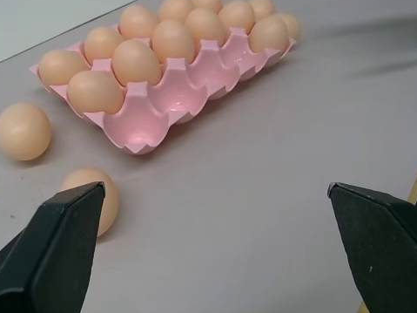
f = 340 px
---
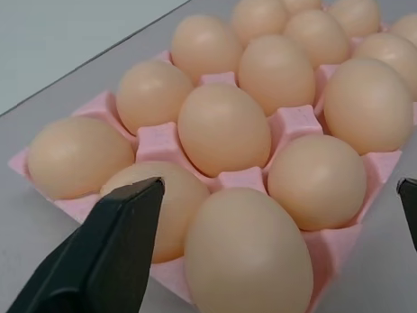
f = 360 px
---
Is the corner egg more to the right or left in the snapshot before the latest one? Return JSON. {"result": "left"}
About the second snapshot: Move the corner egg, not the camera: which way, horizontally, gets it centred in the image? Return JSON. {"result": "left"}
